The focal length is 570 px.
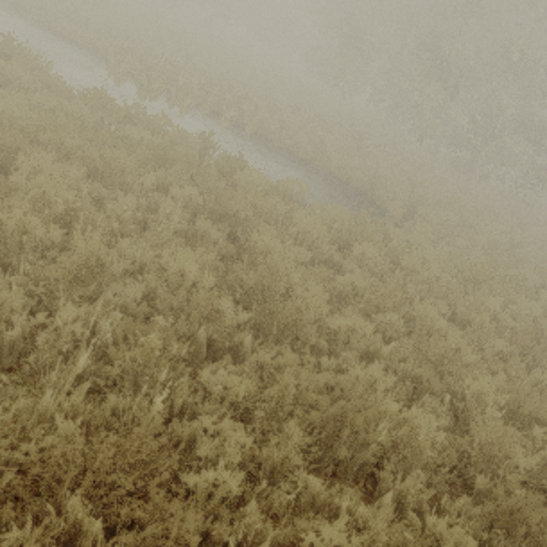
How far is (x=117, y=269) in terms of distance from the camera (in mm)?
5651

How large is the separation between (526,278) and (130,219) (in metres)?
9.62

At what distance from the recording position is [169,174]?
9.54m

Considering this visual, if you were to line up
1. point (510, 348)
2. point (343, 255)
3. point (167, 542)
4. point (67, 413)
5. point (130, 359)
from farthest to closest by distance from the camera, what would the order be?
1. point (343, 255)
2. point (510, 348)
3. point (130, 359)
4. point (67, 413)
5. point (167, 542)

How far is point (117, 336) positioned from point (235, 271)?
1.94 meters

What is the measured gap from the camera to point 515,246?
14795 mm

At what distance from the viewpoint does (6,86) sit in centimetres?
1121

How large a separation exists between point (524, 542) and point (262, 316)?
326cm

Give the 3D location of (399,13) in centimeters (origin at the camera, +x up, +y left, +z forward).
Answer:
(1425, -704, 3094)

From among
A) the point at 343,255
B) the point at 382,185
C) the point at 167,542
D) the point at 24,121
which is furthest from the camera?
the point at 382,185

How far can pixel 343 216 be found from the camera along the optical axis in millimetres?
10260

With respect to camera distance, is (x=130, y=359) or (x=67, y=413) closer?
(x=67, y=413)

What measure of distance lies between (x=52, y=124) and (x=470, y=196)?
58.5 feet

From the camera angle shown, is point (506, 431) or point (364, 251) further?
point (364, 251)

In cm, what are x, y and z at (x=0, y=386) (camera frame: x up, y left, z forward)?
(-78, 180, 440)

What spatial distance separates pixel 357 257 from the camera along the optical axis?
9.27 m

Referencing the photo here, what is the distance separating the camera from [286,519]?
412 cm

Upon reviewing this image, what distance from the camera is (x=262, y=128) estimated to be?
18301mm

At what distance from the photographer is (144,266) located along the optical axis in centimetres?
657

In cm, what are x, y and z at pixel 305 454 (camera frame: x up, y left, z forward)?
(-141, -28, 449)

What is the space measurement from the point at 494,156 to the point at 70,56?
1719 centimetres
